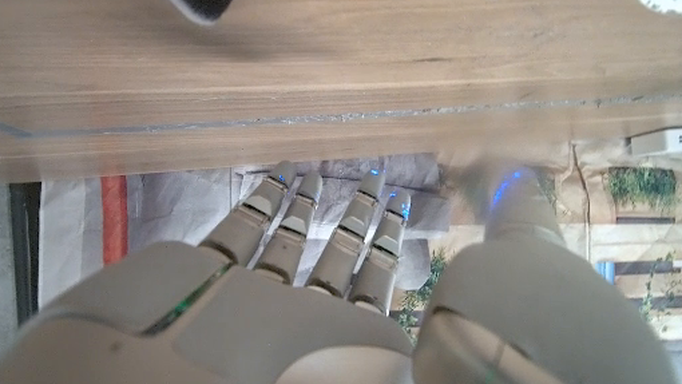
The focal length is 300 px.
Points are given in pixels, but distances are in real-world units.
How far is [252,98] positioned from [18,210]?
22.12 inches

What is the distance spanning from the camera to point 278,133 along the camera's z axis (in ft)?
1.275

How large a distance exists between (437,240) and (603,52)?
405 millimetres

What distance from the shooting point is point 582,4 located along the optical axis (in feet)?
0.641

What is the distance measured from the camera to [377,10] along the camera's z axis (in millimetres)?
178

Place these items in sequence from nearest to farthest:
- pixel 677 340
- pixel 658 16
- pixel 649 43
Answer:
pixel 658 16 → pixel 649 43 → pixel 677 340

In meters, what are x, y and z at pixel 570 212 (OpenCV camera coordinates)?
(0.521, 0.044, 0.679)

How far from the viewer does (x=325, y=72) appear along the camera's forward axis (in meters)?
0.244

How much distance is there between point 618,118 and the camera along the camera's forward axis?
20.39 inches

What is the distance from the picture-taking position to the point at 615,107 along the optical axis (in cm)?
44.5

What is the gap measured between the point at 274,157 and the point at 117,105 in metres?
0.273

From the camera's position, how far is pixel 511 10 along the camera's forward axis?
0.193 metres

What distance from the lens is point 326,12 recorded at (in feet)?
0.576

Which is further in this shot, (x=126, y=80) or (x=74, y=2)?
(x=126, y=80)

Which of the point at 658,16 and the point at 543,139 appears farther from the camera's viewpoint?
the point at 543,139

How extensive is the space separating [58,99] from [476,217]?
658 mm

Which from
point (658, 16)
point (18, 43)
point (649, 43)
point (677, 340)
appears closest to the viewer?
point (18, 43)

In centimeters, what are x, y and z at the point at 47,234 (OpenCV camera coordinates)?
(-50.6, 6.9, 51.1)

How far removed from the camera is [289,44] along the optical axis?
0.201 meters

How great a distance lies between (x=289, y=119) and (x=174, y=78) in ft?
0.435

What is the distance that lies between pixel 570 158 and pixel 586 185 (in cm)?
6.8

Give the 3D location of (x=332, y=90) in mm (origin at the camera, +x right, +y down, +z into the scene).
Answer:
(-8, -84, 278)
